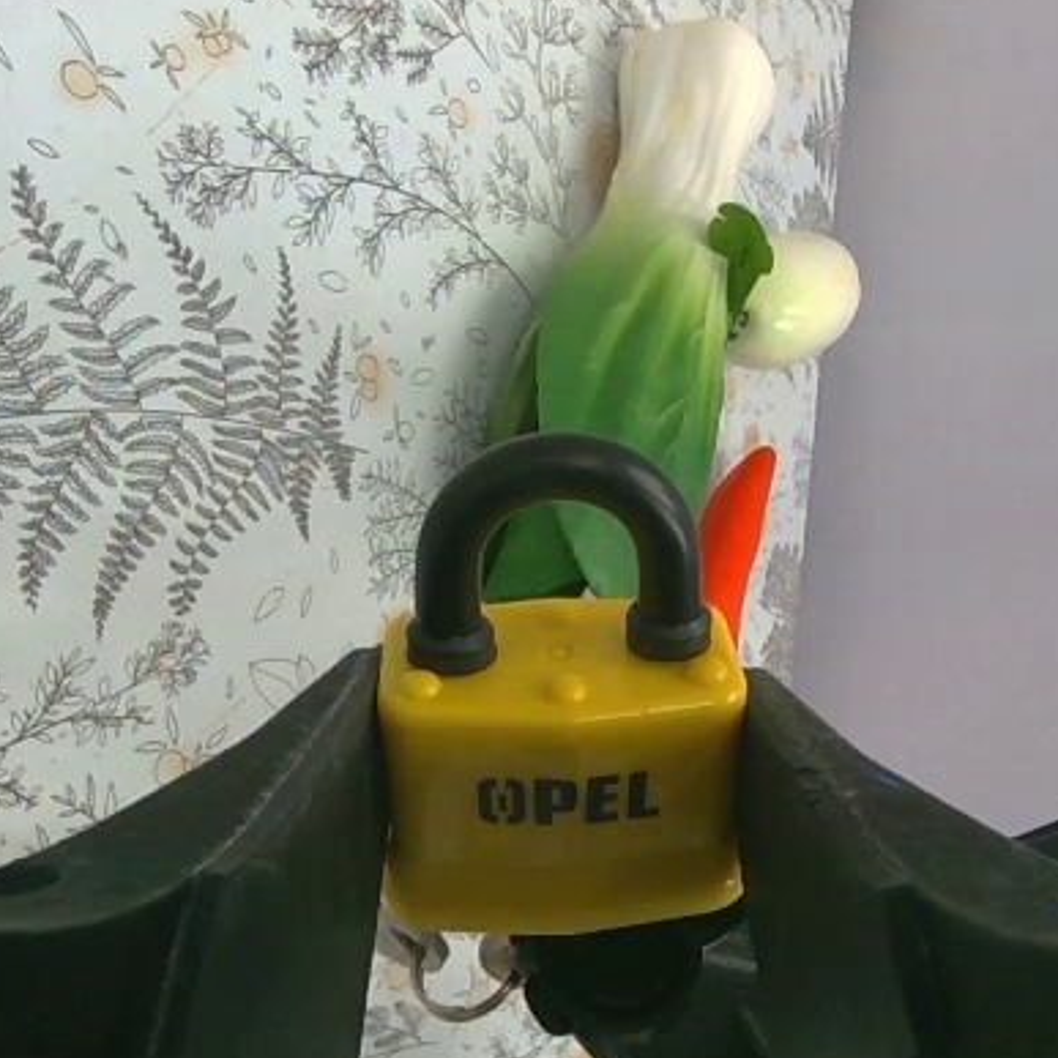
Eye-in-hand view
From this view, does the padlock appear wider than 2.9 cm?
yes

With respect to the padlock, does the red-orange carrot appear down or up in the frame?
up

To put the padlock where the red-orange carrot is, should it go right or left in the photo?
right

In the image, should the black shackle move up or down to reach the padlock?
down

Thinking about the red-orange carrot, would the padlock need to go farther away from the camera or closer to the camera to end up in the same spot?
farther

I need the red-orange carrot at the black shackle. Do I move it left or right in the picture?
left

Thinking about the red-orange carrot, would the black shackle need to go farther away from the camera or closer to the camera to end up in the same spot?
farther

